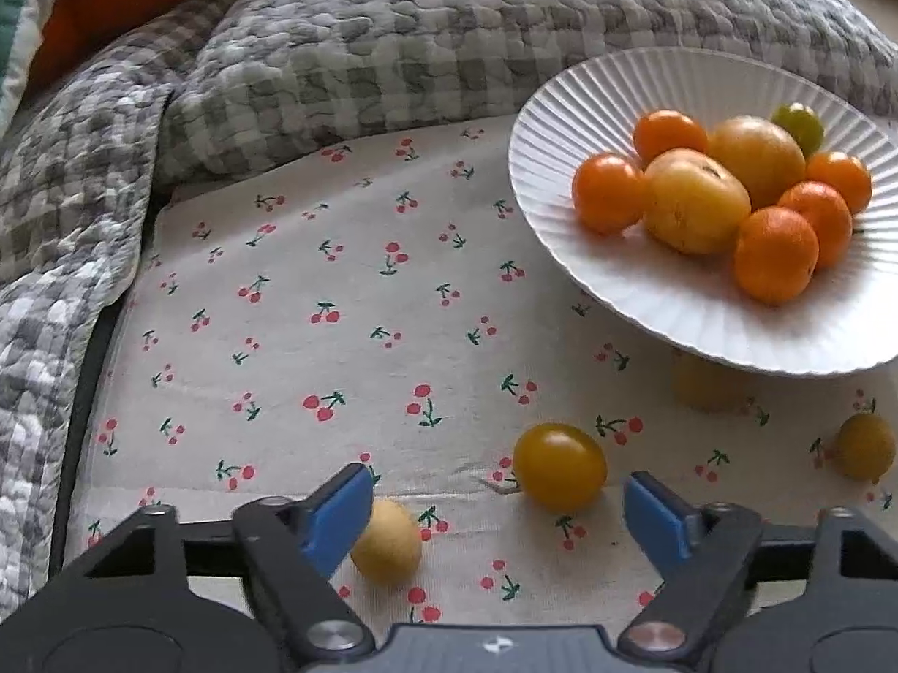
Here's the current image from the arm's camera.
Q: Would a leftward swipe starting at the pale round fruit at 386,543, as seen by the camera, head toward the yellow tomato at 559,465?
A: no
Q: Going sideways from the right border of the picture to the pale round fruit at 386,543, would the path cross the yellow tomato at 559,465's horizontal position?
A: yes
